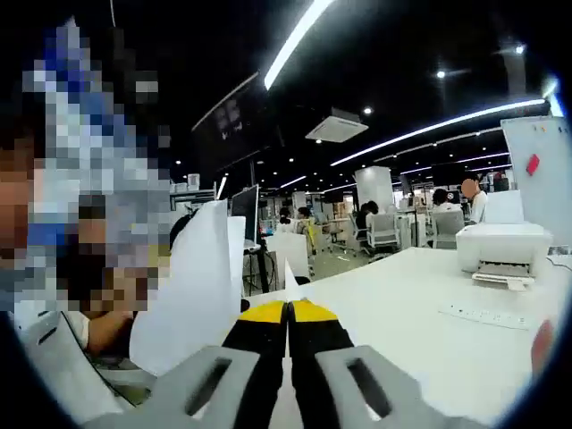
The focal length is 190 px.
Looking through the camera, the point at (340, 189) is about 575.5 centimeters away.
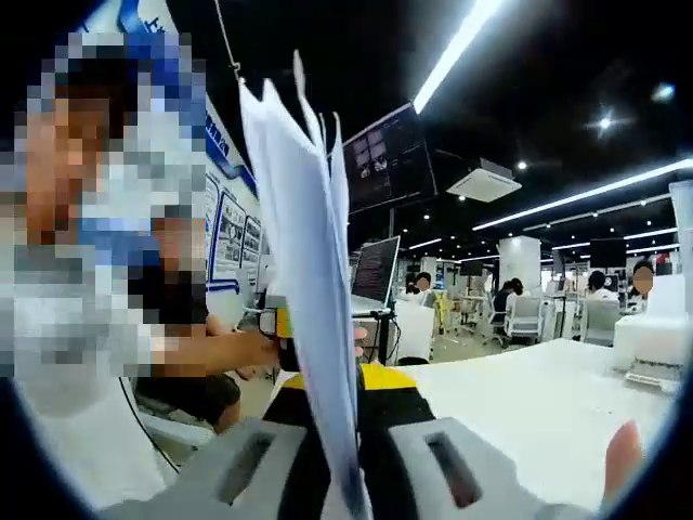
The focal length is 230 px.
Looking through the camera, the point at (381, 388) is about 8.7 centimeters away.
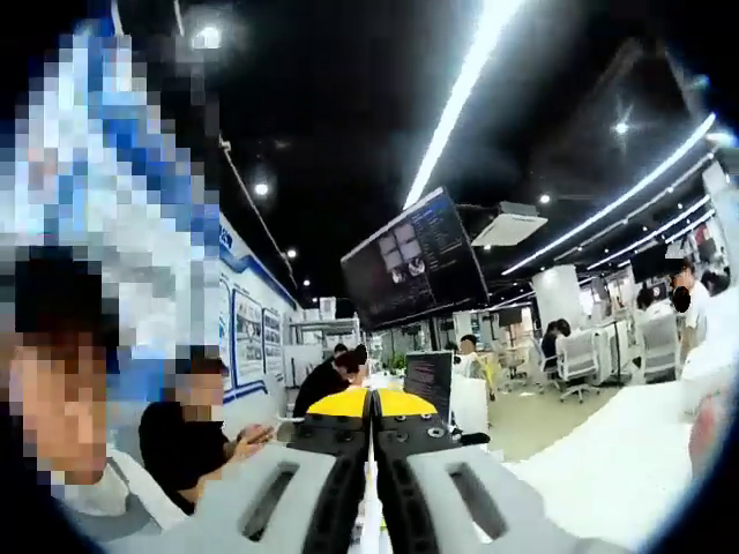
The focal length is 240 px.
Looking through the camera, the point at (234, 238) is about 254.0 centimeters away.
